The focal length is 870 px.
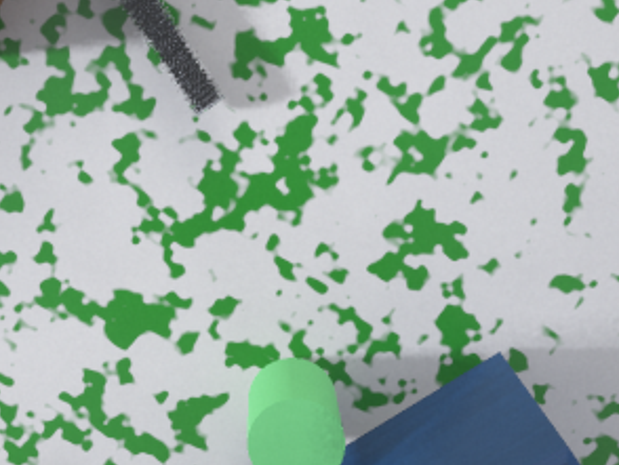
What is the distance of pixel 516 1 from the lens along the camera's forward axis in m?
0.13

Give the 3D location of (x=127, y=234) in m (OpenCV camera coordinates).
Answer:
(-0.029, 0.000, 0.139)

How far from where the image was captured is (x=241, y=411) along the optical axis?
0.483 ft

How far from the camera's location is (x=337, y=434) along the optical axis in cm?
13.2

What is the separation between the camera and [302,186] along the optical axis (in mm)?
139

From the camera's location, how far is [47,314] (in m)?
0.14

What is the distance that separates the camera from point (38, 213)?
13.7 centimetres

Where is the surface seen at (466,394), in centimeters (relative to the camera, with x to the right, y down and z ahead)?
(2.4, 2.5, 14.0)

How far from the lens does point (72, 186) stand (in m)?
0.14

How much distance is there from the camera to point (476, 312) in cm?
14.5

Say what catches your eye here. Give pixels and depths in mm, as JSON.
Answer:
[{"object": "cap", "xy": [293, 423], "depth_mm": 131}, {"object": "bolt", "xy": [148, 11], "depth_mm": 124}]
